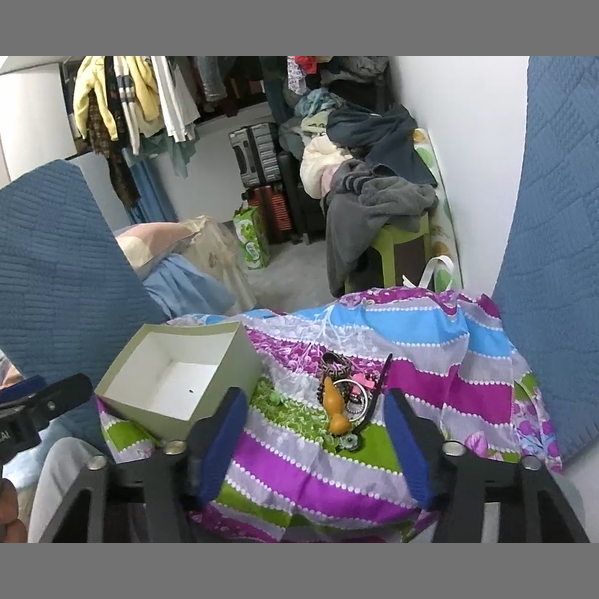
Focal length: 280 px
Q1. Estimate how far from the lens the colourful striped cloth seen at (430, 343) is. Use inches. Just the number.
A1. 16.9

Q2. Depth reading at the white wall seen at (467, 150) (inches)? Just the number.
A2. 23.2

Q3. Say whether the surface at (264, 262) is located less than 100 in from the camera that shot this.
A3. yes

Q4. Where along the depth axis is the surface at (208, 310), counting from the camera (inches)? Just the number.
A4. 31.7

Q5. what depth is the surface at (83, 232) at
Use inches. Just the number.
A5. 17.1

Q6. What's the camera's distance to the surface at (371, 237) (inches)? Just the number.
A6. 30.7

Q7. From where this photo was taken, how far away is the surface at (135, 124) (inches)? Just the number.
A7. 42.5

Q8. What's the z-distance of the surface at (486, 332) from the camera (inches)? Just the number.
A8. 15.9

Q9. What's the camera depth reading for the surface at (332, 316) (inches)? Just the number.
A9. 20.9

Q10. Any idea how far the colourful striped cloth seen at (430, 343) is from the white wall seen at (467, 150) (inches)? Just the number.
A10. 22.0

